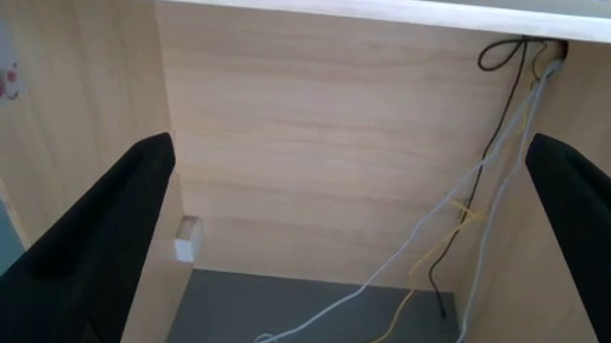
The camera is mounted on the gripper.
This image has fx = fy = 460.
How far is the surface at (194, 267) from me, looking through this camera (cm)? Round it. Number only.
127
How far is the surface at (408, 29) from me, looking through this camera (cm)? Round it. Number only.
83
How far is the surface at (341, 85) from me, looking through this camera (cm)? Round it. Number only.
90
How far is the surface at (370, 251) from me, looking through this camera (cm)? Round it. Number only.
118
How far is the surface at (444, 62) from me, looking through this camera (cm)? Round it. Number only.
85
How far is the surface at (320, 7) from me, looking through this camera (cm)? Round it. Number only.
35
What's the depth of the surface at (547, 29) in this frame (cm)? Round it. Number only.
34
